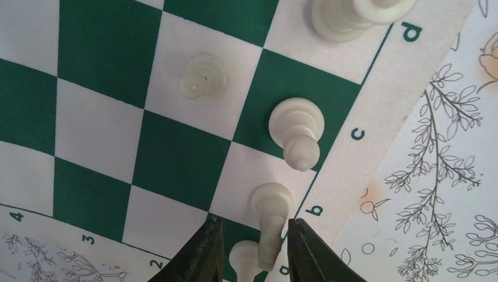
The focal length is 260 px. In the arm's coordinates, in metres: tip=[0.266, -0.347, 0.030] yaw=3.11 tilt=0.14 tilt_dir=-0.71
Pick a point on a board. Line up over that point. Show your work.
Board: at (130, 160)
Where the gripper would land: (255, 227)
Gap right in the image: about -0.056 m
Gap up in the image: about 0.020 m
Image right, in the arm's axes = (cos(yaw), sin(yaw)) = (cos(3.11), sin(3.11)) = (-1.000, 0.032)
Image up, in the arm's axes = (-sin(yaw), cos(yaw)) = (-0.032, -1.000)
Move = gap right * image right + gap up * image up = -0.056 * (-1.000, 0.032) + 0.020 * (-0.032, -1.000) = (0.055, -0.022) m
New position = tip + move = (0.266, -0.347) + (0.055, -0.022) = (0.321, -0.369) m
Distance to move = sqrt(0.055^2 + (-0.022)^2) = 0.059 m
Lined up already (within 0.02 m)? 0.059 >= 0.02, so no
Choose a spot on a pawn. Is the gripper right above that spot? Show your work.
Pawn: at (204, 79)
Where the gripper would land: (255, 227)
Gap right in the image: about -0.015 m
Gap up in the image: about 0.056 m
Image right, in the arm's axes = (cos(yaw), sin(yaw)) = (cos(3.11), sin(3.11)) = (-1.000, 0.032)
Image up, in the arm's axes = (-sin(yaw), cos(yaw)) = (-0.032, -1.000)
Move = gap right * image right + gap up * image up = -0.015 * (-1.000, 0.032) + 0.056 * (-0.032, -1.000) = (0.013, -0.056) m
New position = tip + move = (0.266, -0.347) + (0.013, -0.056) = (0.279, -0.403) m
Distance to move = sqrt(0.013^2 + (-0.056)^2) = 0.057 m
Lined up (within 0.02 m)? 0.057 >= 0.02, so no
